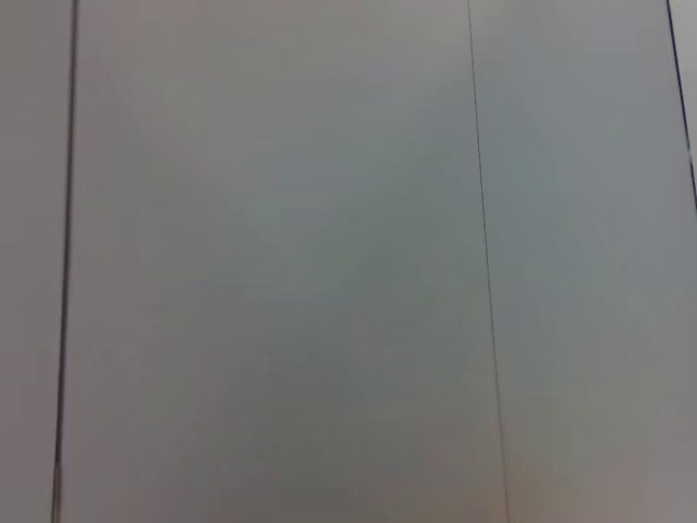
Measured from the camera, the farther of the surface at 308,148 and the surface at 122,272 is the surface at 308,148.
Between the surface at 222,259 and the surface at 182,73, the distance is 14.8 cm.
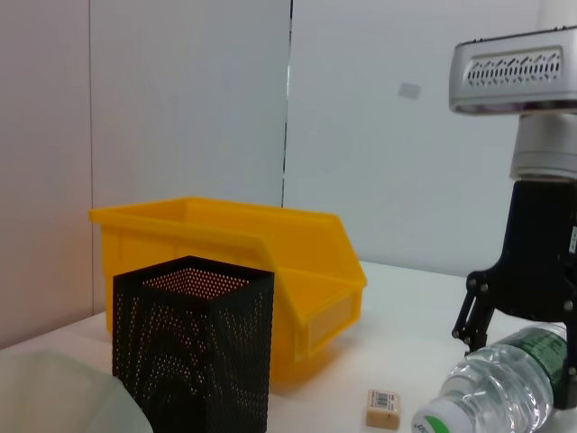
Measured from the camera, the farther of the surface at 119,96 and the surface at 266,262 is the surface at 119,96.
Between the surface at 266,262 and the surface at 119,96, the distance is 28.6 cm.
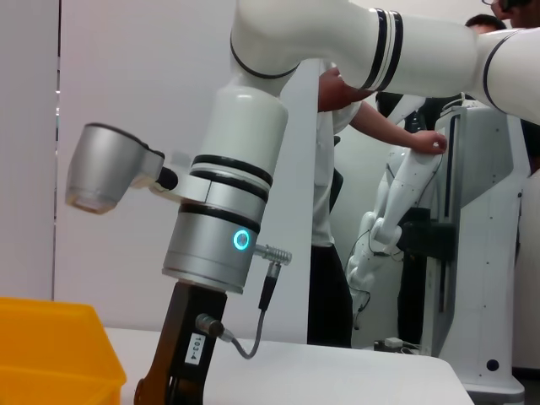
Measured from the camera, the farther of the surface at 418,180 and the surface at 413,351 is the surface at 413,351.
Between the surface at 413,351 and the surface at 430,213, the distance is 57.9 cm.
